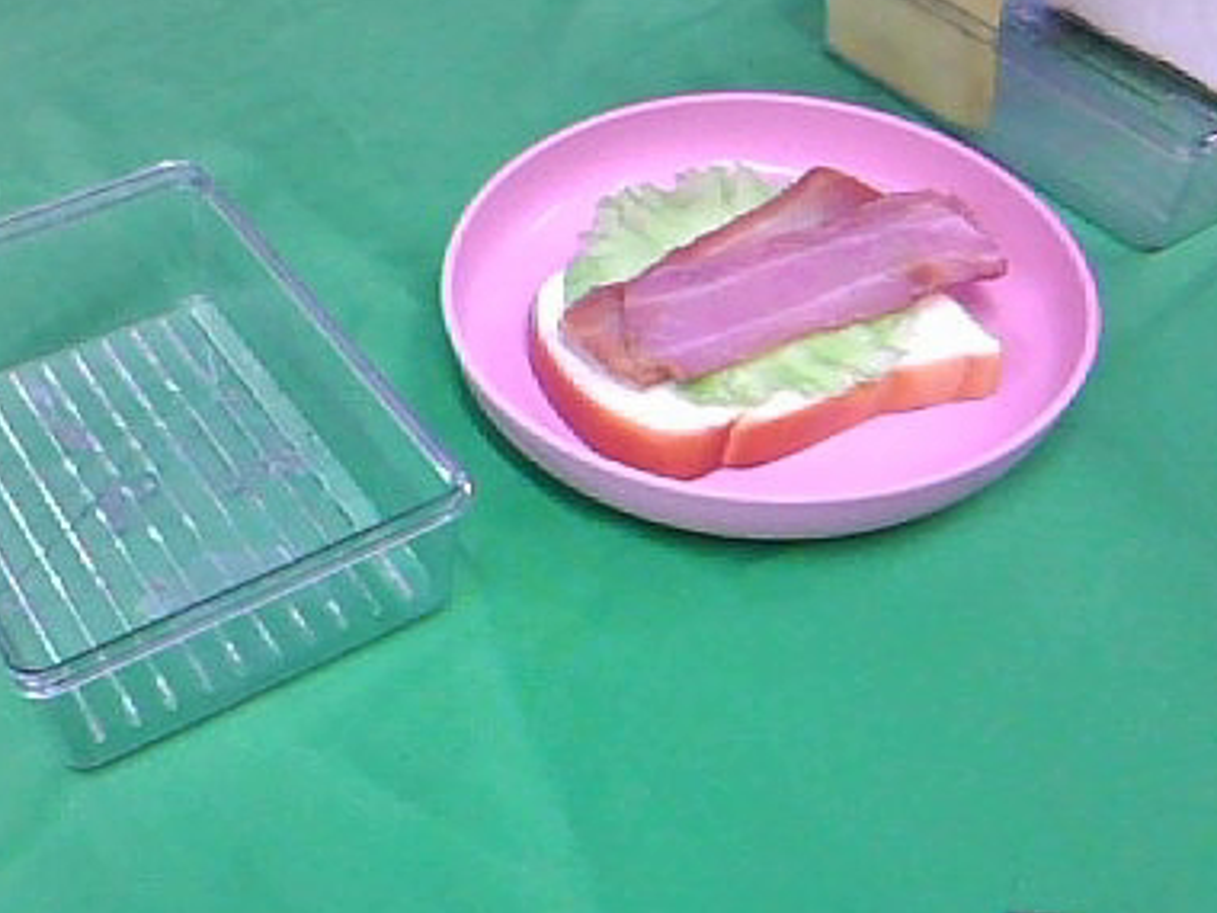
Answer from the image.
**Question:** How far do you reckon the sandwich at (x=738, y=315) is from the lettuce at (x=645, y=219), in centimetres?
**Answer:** 6.2

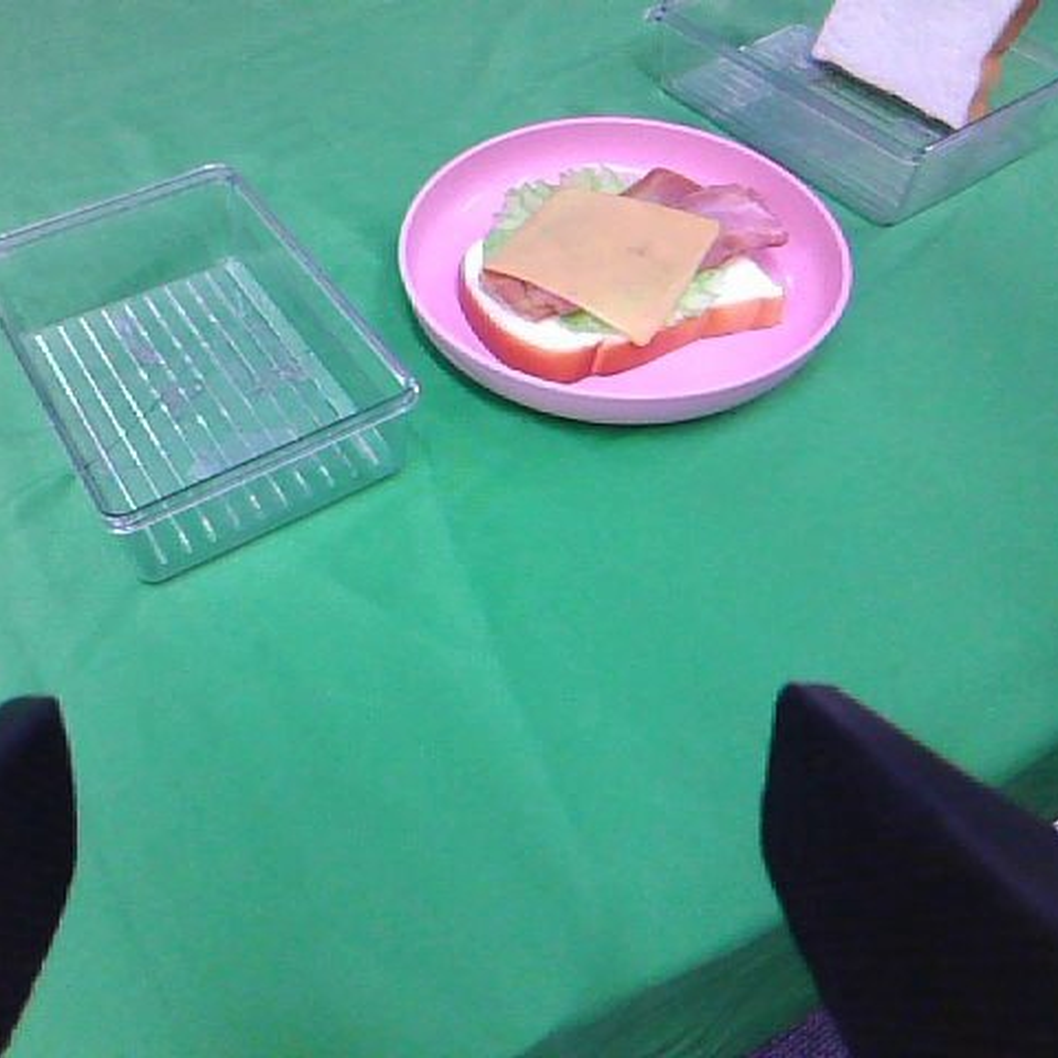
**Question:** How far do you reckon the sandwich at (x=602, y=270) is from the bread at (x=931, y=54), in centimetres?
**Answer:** 26.4

